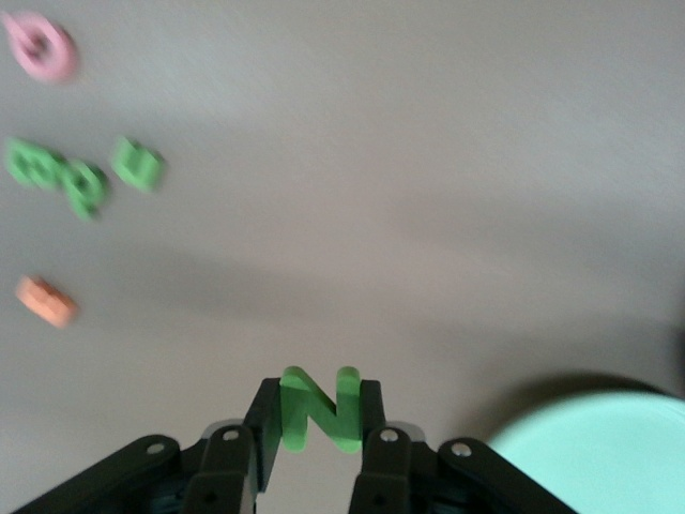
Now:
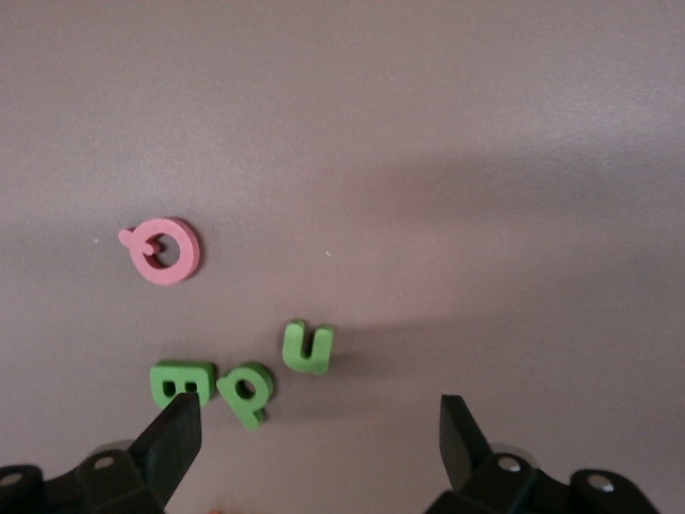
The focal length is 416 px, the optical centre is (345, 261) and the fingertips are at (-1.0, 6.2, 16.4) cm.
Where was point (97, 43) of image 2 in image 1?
out of view
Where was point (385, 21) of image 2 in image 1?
out of view
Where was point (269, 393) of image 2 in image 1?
[97, 190]
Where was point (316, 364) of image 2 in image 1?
[141, 183]
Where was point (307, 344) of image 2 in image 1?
[136, 162]
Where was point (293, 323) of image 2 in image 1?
[126, 139]
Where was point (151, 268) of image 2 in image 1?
[28, 60]
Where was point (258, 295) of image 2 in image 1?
[107, 110]
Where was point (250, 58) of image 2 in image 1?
out of view
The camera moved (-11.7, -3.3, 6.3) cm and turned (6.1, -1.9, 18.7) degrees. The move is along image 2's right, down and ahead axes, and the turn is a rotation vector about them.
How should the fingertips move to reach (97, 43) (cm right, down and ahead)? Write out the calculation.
Match in image 1: out of view, so can't triangulate
Depth ≈ 19.2 cm
Right of the camera ≈ -11.6 cm
Down from the camera ≈ -10.2 cm
From the fingertips = (right, down, depth) - fingertips = (-11.6, -10.2, 19.2) - (-1.0, 6.2, 16.4) = (-10.6, -16.4, 2.8) cm
Between the fingers? no
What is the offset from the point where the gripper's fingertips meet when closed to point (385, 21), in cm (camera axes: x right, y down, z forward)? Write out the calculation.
Match in image 1: out of view, so can't triangulate
Depth ≈ 18.3 cm
Right of the camera = (x - centre x) · depth / focal length = (385 - 345) · 18.3 / 416 = 1.8 cm
Down from the camera = (y - centre y) · depth / focal length = (21 - 261) · 18.3 / 416 = -10.6 cm
From the fingertips = (right, down, depth) - fingertips = (1.8, -10.6, 18.3) - (-1.0, 6.2, 16.4) = (2.8, -16.8, 1.9) cm
Between the fingers? no
